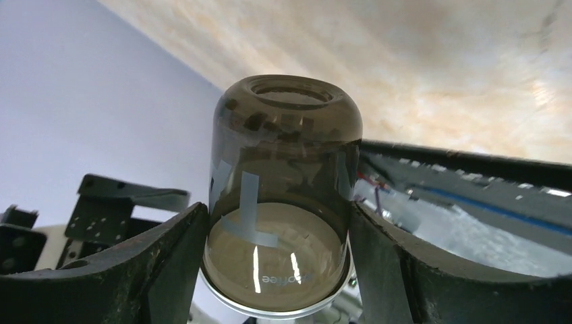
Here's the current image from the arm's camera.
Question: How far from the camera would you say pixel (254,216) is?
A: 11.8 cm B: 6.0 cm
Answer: A: 11.8 cm

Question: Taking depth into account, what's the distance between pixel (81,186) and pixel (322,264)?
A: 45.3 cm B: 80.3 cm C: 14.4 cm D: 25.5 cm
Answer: D: 25.5 cm

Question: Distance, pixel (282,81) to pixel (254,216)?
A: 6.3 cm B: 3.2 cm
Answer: A: 6.3 cm

